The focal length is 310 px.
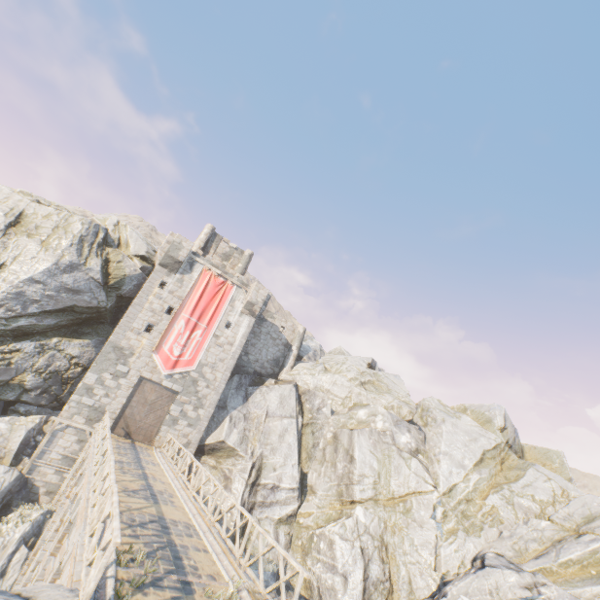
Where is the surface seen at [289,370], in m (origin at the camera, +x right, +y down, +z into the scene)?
(-1.06, 7.07, 31.13)

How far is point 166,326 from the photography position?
23509mm

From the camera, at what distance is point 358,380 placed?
30775 mm

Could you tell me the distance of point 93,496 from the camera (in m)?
9.04

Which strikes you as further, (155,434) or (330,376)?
(330,376)

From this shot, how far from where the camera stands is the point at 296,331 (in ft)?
109

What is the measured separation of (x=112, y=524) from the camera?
5.96m

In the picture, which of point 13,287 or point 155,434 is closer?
point 13,287

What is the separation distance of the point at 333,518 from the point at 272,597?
610 inches

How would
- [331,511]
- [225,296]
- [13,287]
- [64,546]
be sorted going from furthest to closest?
[225,296], [331,511], [13,287], [64,546]

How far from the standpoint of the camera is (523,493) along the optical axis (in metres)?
20.6

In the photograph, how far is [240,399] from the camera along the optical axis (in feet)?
89.5

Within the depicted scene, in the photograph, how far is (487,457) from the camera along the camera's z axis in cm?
2311

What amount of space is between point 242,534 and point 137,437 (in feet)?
31.9

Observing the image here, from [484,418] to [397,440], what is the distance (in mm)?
8249

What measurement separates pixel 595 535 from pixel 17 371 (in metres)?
33.5

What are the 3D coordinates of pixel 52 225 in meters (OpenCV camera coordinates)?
(-17.74, -5.34, 22.60)

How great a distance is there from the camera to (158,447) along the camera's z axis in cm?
2203

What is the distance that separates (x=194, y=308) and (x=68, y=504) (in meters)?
13.8

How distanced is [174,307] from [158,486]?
1353cm

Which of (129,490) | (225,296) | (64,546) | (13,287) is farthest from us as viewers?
(225,296)

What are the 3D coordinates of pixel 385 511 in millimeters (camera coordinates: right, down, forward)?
(5718, 14184, 20611)

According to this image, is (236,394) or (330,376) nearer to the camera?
(236,394)
